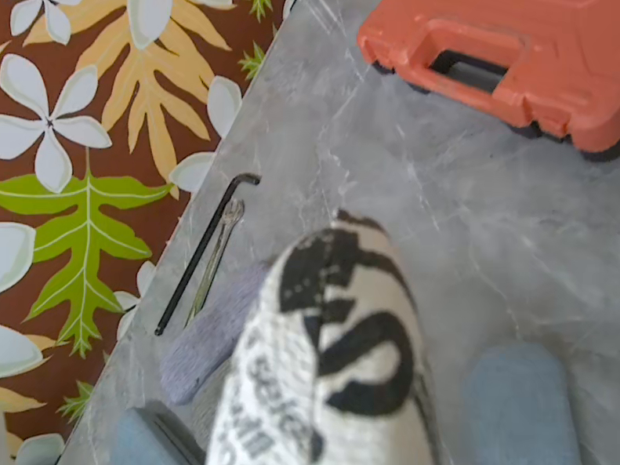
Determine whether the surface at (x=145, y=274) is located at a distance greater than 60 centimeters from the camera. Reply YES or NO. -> YES
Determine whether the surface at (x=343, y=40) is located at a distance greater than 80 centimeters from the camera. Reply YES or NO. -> NO
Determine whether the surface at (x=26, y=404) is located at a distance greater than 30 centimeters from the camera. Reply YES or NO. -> YES
